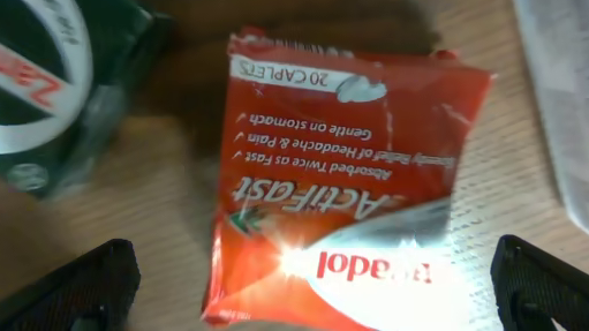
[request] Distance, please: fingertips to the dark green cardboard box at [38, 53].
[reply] 0.085 m
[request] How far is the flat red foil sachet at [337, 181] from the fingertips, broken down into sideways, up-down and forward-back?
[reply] 0.009 m right, 0.016 m up and 0.010 m forward
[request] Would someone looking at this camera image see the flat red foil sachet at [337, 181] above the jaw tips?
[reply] yes
